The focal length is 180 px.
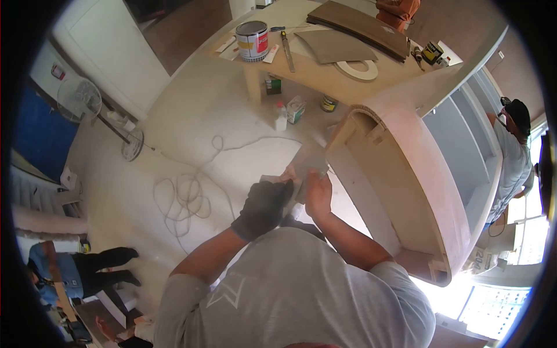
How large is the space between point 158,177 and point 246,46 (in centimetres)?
140.9

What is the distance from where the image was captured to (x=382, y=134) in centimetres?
33.2

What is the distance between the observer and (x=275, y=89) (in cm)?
149.3

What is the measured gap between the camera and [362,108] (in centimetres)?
34.6

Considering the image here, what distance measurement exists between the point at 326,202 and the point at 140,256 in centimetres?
186.0

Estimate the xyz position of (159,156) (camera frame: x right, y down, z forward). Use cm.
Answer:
(-121.9, -18.7, 145.1)

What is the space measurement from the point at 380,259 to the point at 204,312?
38.7cm

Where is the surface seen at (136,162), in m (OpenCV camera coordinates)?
(-1.569, -0.139, 1.437)

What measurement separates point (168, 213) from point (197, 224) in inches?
12.58

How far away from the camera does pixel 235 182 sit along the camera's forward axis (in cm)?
144.4

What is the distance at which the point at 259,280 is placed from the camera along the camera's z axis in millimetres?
257

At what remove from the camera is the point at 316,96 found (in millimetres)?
1476

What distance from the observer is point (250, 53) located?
73.8 cm

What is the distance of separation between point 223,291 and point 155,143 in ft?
5.890

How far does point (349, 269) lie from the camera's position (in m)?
0.262

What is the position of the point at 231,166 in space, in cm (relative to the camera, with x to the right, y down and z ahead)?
(-42.8, -7.5, 146.2)

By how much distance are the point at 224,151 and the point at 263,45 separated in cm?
97.9

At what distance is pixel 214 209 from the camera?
138.2cm
